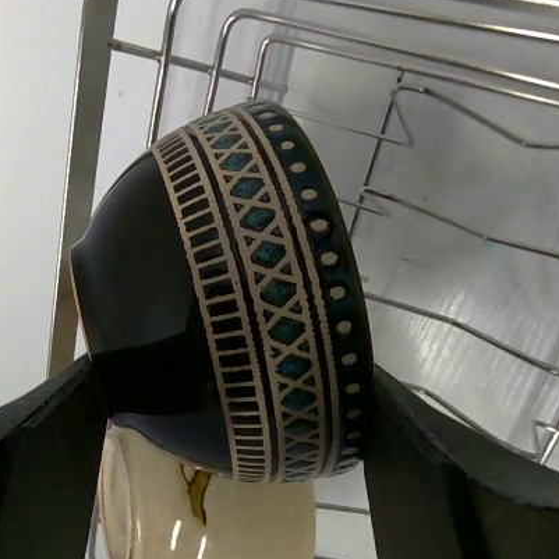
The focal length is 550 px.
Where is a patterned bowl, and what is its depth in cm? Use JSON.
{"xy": [218, 290], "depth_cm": 10.9}
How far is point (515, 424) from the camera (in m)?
0.25
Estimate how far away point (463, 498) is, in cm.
7.0
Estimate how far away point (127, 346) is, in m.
0.12
